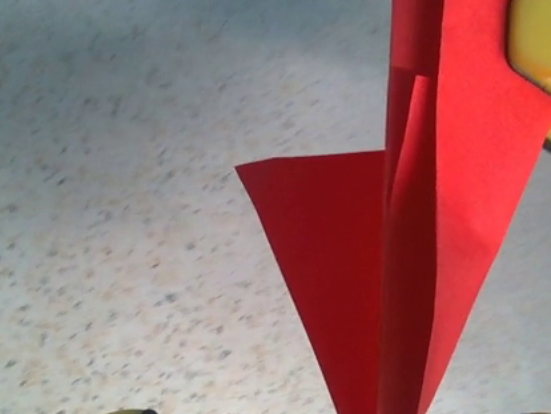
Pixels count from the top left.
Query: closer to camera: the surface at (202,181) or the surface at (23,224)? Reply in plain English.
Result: Going with the surface at (23,224).
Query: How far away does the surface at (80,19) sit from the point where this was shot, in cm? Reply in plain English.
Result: About 24.5 centimetres.
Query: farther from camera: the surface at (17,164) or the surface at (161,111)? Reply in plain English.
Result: the surface at (161,111)
